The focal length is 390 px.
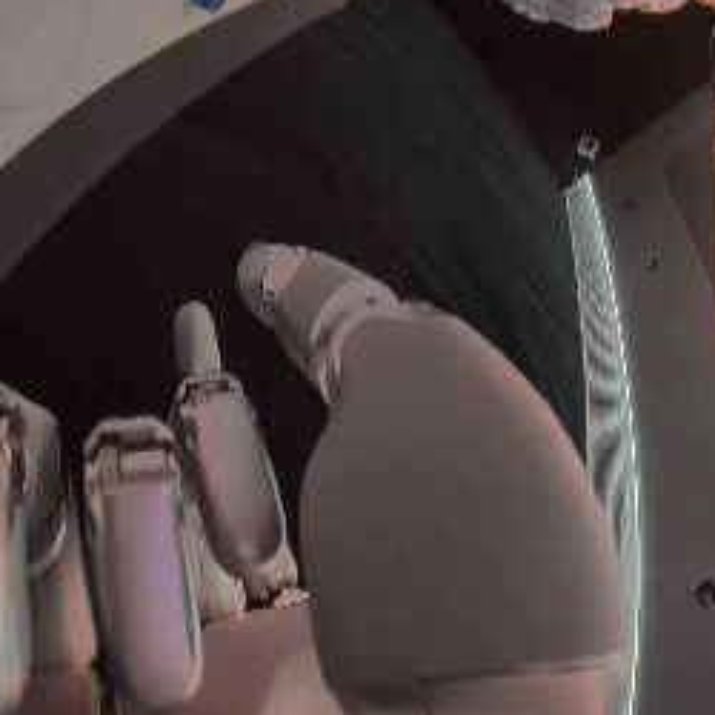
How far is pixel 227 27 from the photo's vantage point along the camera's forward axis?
323 mm

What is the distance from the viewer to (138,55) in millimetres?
209

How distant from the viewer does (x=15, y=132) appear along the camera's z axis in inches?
5.48

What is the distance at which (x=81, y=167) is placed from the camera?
0.238 metres

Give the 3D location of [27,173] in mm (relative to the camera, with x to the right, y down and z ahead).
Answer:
(-207, -99, 178)

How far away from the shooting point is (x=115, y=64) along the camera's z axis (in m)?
0.192

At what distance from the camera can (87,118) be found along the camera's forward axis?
0.693 ft

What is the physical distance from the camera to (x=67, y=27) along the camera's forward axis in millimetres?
131

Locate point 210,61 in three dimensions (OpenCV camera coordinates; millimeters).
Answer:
(-147, -252, 342)

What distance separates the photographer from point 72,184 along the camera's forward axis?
0.239 meters

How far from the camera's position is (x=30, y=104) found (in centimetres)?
13.9

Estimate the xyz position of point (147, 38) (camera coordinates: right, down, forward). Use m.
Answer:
(-0.137, -0.178, 0.205)
